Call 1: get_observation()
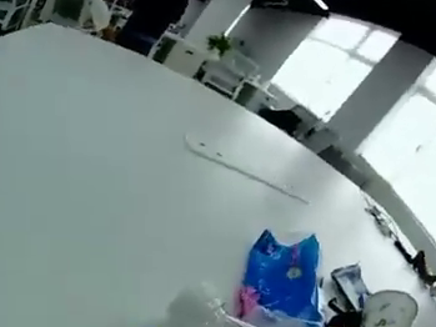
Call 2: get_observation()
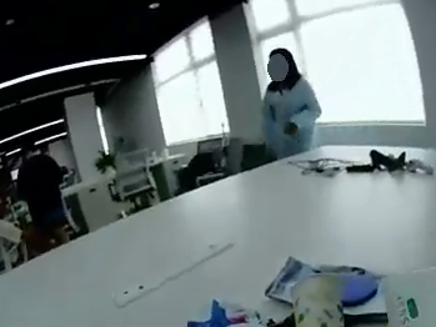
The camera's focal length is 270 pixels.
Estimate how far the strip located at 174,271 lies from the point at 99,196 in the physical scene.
273.5 cm

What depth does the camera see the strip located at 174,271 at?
51.8 cm

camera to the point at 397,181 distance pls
81.4 cm

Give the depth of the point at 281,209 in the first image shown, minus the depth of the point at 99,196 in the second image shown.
-249.6 cm

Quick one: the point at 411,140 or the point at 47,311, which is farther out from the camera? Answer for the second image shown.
the point at 411,140

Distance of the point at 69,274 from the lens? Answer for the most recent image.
58.7 cm

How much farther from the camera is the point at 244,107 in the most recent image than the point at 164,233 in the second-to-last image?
301.0 cm

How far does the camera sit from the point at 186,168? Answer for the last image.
281.1 cm

